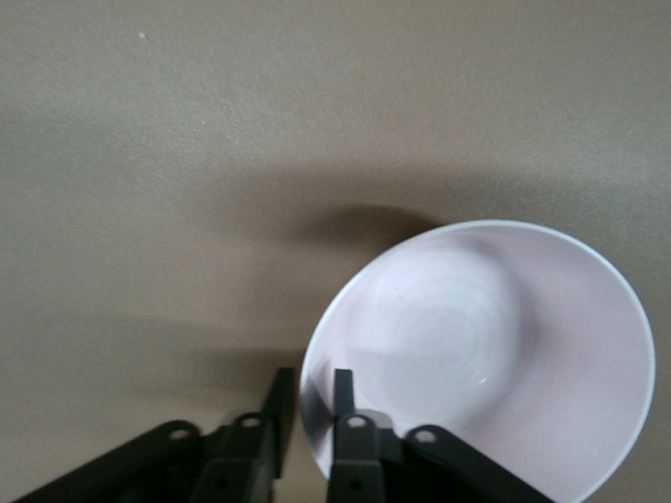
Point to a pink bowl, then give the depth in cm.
(493, 346), 16cm
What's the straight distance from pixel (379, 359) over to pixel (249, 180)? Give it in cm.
9cm.
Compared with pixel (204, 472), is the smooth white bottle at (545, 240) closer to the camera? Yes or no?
Can't see any smooth white bottle.
